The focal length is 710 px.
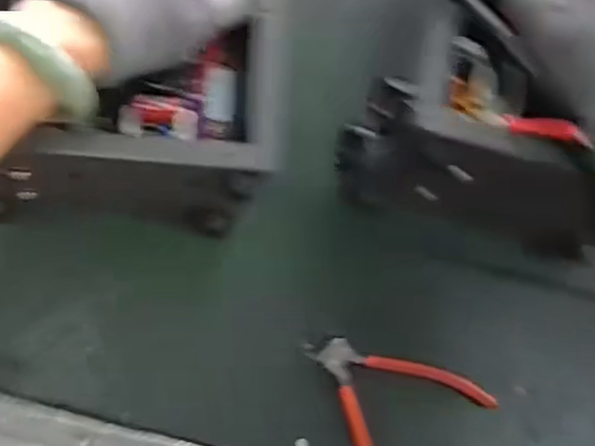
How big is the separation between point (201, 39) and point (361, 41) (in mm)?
305

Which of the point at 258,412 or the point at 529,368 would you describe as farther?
the point at 529,368

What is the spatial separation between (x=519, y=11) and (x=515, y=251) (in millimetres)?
218

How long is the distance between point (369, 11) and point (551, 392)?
1.178 feet

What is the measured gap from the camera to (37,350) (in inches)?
19.65

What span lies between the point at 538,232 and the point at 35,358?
40.0 cm

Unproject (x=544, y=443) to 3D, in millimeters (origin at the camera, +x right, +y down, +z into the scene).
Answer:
(190, 176, 614)

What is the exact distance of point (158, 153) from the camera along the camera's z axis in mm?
439

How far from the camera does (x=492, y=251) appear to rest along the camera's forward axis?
64.1cm

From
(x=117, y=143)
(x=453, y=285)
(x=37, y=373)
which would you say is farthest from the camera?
(x=453, y=285)

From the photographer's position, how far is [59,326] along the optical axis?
50.9cm

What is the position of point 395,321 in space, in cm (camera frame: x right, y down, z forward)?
(8.9, 9.4, 71.0)

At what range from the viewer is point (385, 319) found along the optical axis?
71.5 cm

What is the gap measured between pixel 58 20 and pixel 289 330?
0.302 meters

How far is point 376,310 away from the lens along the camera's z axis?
2.355 feet

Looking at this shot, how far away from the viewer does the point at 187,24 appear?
0.403 m

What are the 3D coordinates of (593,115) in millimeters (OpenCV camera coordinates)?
(166, -61, 463)

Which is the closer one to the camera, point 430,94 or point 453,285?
point 430,94

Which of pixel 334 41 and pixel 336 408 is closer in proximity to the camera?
pixel 336 408

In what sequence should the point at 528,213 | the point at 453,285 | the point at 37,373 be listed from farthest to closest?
the point at 453,285
the point at 528,213
the point at 37,373

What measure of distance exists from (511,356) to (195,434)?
272mm

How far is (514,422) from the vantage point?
607 mm

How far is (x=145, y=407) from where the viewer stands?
53.4 cm
